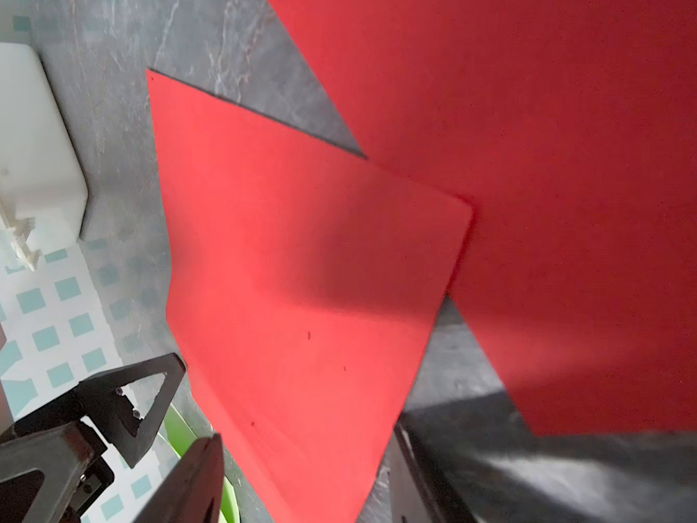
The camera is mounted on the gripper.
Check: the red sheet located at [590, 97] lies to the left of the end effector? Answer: No
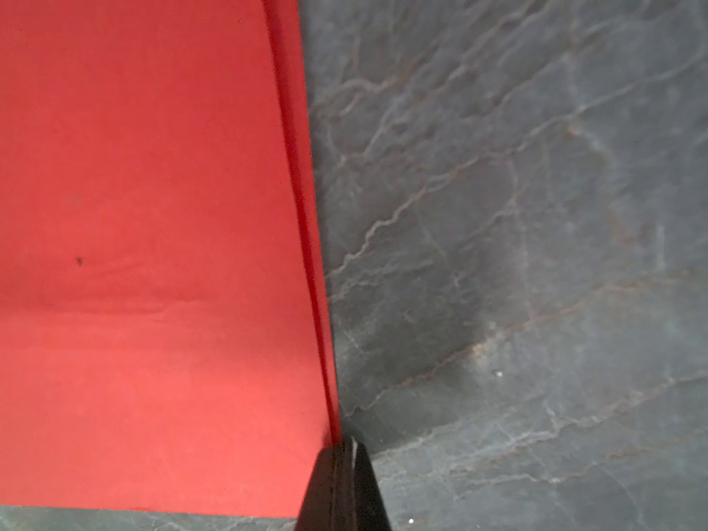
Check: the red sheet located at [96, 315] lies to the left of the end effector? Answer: Yes
